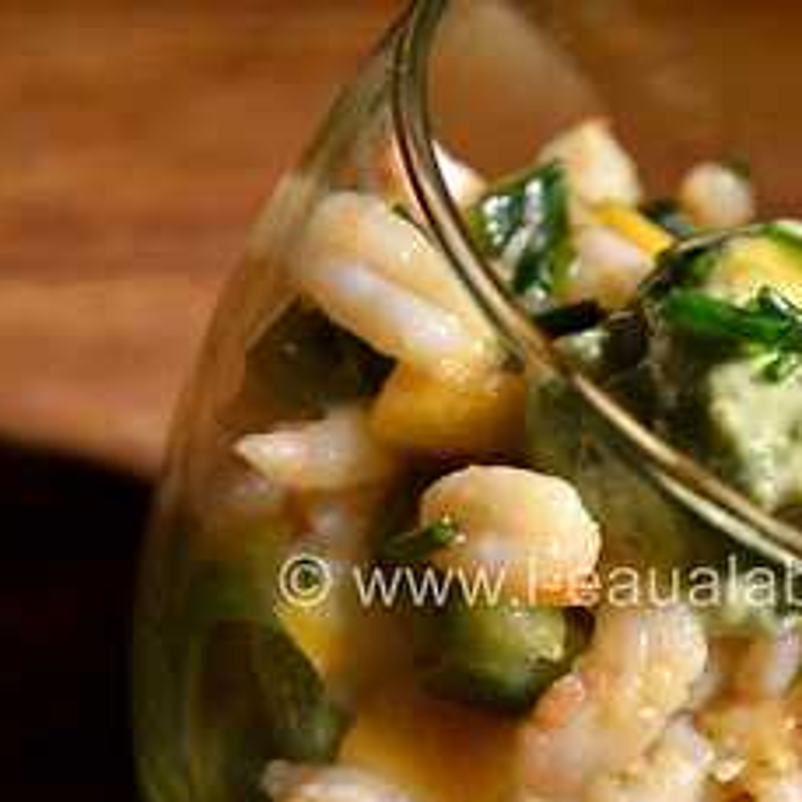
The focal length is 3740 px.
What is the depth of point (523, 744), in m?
0.266
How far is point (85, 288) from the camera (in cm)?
38.5
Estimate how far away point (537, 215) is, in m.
0.316
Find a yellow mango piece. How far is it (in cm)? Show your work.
Location: (432, 747)
Edge pixels: (358, 712), (506, 782)
Size in pixels = √((506 - 358)² + (782 - 712)²) = 164 px
True size ≈ 1.2 cm
Depth = focal length × true size / size in pixels = 3740 × 1.2 / 164 = 27.4 cm
